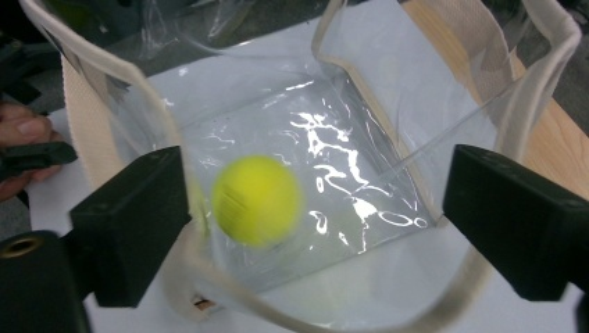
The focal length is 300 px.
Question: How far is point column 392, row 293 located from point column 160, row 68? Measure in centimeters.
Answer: 36.6

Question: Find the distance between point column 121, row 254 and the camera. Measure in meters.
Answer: 0.064

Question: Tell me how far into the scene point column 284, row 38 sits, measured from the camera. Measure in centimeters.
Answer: 38.6

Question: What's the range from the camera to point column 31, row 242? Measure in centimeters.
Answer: 6.0

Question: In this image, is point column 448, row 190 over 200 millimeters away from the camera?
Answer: no

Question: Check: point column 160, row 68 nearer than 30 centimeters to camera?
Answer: no

